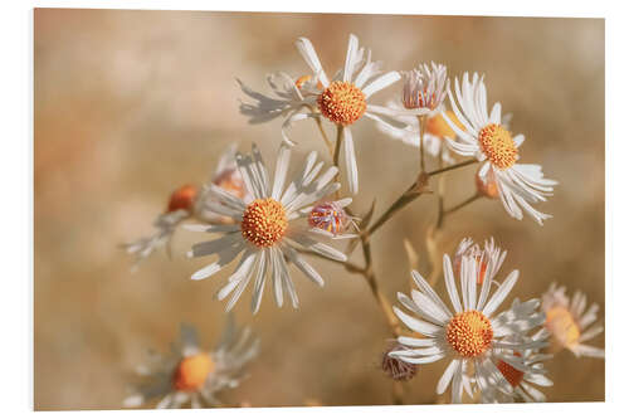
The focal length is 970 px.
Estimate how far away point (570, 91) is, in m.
0.18
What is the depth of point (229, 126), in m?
0.18
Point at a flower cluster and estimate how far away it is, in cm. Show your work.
Location: (326, 217)
Edge pixels: (179, 190), (594, 307)
Span in pixels = √((594 - 179)² + (307 - 190)²) = 431 px
Actual span ≈ 7.0 cm
Depth = focal length · actual span / span in pixels = 970 · 7.0 / 431 = 15.8 cm
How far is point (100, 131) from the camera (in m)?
0.17
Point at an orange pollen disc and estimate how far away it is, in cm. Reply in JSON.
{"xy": [342, 103], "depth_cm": 15.2}
